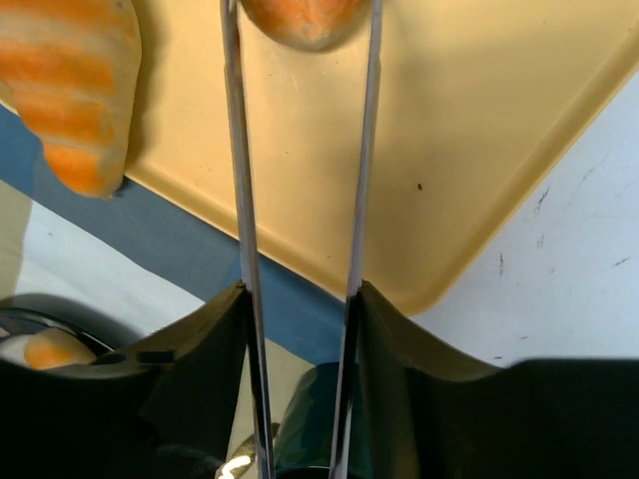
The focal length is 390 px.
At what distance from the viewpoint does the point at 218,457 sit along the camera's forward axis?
105 millimetres

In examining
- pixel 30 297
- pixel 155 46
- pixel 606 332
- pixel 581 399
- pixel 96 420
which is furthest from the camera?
pixel 30 297

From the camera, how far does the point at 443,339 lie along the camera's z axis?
10.17 inches

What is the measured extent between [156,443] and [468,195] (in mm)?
196

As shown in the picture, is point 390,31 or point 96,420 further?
point 390,31

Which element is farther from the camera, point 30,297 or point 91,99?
point 30,297

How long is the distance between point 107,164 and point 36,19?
69 millimetres

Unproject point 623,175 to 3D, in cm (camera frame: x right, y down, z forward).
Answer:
(15.7, -3.7, 20.0)

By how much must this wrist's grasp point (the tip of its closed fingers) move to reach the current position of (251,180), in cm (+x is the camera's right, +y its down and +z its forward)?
(-3.4, -5.5, 8.2)

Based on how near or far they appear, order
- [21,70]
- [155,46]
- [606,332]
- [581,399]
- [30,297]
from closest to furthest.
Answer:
[581,399], [21,70], [155,46], [606,332], [30,297]

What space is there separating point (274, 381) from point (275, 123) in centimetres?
18.8

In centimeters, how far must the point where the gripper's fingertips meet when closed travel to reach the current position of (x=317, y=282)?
10.0

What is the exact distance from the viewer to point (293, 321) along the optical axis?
0.874 ft

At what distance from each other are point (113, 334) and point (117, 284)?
0.160 ft

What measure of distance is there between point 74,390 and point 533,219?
22.9 cm

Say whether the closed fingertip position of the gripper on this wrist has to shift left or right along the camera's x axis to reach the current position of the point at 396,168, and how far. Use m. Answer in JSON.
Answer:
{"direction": "right", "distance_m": 0.049}

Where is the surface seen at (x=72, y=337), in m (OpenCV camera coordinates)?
(-0.177, 0.066, 0.277)

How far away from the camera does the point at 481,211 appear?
218mm

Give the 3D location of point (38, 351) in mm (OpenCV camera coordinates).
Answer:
(-196, 74, 269)

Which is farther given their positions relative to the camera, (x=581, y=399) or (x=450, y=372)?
(x=450, y=372)

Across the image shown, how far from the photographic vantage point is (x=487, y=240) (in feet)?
0.720

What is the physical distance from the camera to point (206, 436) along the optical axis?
93 mm

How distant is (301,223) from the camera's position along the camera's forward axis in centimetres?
23.7

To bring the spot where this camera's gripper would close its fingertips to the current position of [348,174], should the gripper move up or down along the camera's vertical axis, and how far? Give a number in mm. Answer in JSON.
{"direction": "up", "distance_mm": 57}

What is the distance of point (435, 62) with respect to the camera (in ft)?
0.629

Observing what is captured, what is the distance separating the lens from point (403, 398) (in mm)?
69

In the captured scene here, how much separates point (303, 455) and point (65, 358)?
7.19 inches
